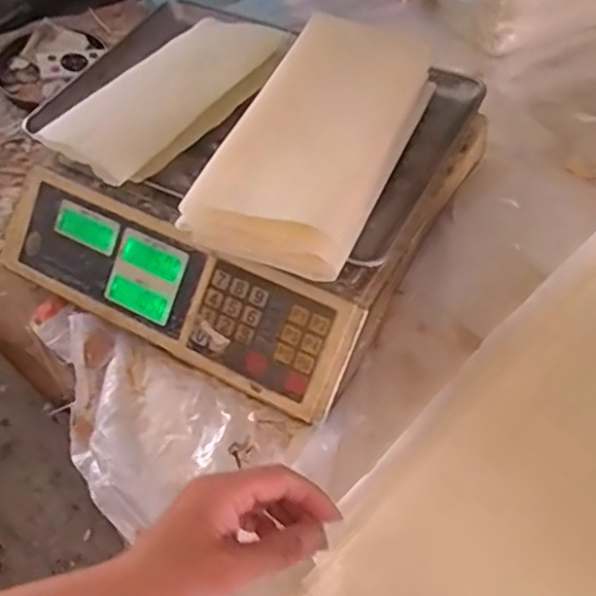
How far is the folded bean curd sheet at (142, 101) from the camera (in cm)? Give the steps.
Endpoints: (26, 130), (290, 35)
Real span ≈ 23.9 cm
Span in pixels = sqrt((290 - 26)^2 + (130 - 35)^2) = 281 px
Focal length ≈ 640 px
Depth = focal length * real span / span in pixels = 640 * 23.9 / 281 = 54.4 cm
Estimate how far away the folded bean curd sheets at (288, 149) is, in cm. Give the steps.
Endpoints: (373, 25), (249, 261)
Real span ≈ 20.4 cm
Span in pixels = sqrt((373 - 249)^2 + (261 - 25)^2) = 267 px
Depth = focal length * real span / span in pixels = 640 * 20.4 / 267 = 48.9 cm
